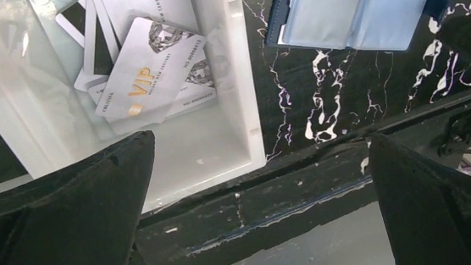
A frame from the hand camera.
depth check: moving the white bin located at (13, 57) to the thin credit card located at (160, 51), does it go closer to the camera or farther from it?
farther

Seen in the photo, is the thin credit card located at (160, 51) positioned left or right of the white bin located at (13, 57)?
right

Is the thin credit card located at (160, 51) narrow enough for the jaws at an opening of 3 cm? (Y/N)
N.

